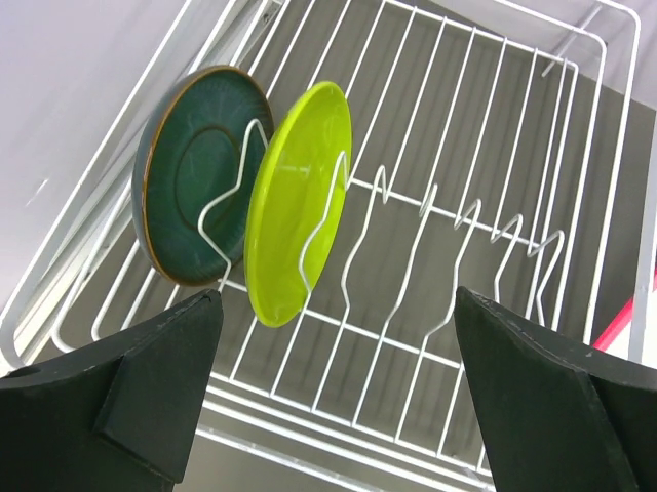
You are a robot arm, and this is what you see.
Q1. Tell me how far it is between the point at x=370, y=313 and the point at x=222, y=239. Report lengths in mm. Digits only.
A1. 122

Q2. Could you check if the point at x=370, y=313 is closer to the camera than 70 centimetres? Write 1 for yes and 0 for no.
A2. 1

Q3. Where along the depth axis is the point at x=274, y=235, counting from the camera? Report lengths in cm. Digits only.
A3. 20.5

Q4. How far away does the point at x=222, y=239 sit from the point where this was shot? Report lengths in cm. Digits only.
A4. 27.9

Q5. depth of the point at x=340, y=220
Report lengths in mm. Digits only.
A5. 325

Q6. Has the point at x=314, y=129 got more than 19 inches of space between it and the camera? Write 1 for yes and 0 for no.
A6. 0

